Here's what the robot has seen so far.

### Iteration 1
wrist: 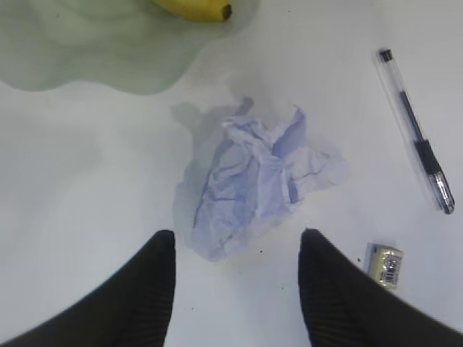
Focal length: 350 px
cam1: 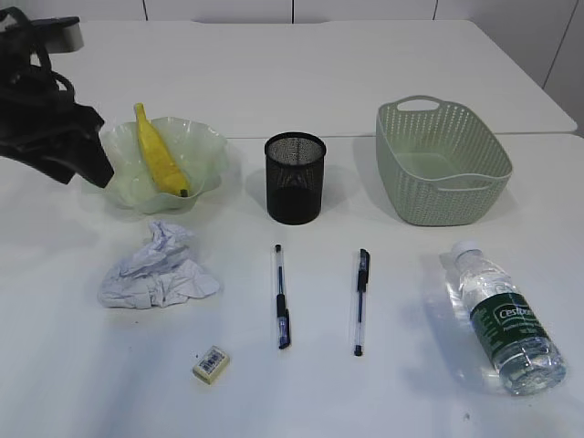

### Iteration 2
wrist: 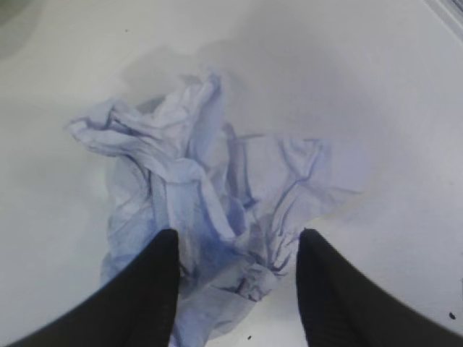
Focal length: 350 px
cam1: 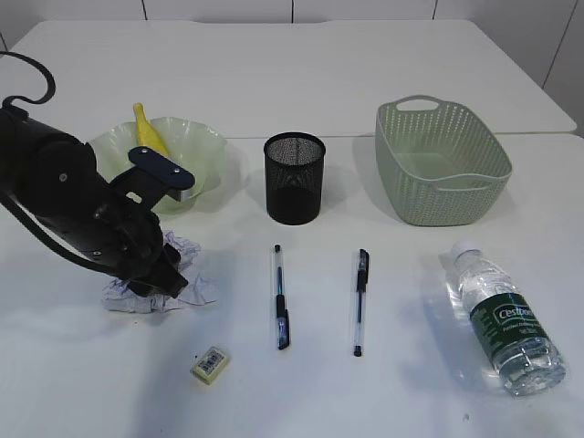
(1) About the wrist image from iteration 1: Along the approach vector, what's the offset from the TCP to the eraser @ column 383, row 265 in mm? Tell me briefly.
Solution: That'd be 145 mm.
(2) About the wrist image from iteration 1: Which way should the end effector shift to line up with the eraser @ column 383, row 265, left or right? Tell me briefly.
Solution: For the eraser @ column 383, row 265, it's right.
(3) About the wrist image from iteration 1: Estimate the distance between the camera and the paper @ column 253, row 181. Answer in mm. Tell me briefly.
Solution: Approximately 230 mm.
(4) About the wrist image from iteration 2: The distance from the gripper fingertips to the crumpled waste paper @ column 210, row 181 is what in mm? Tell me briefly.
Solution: The crumpled waste paper @ column 210, row 181 is 27 mm away.
